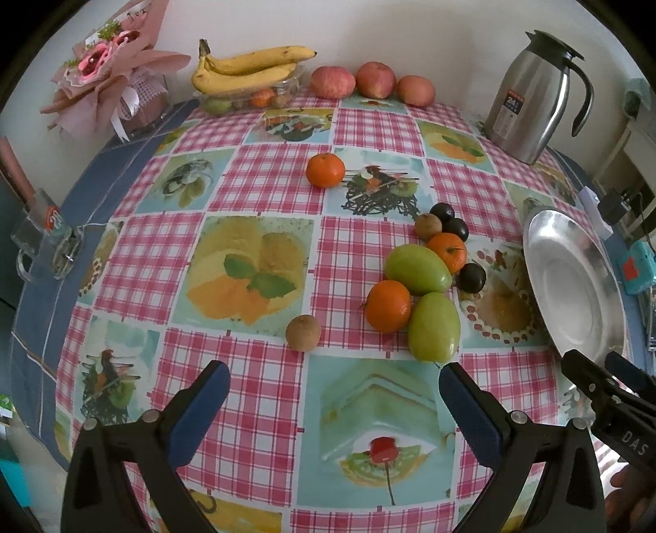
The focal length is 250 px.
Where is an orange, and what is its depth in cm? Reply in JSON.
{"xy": [388, 306], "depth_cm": 19.5}
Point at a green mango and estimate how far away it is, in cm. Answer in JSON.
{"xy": [413, 265], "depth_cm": 20.7}
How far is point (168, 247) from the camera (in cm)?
23.3
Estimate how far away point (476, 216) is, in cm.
28.4
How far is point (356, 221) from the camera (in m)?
0.262
